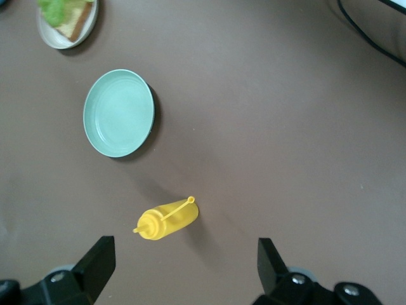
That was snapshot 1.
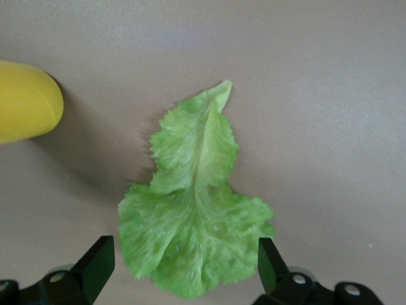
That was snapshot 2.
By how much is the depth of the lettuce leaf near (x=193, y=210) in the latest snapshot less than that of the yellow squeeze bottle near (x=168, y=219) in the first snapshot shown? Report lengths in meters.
0.192 meters
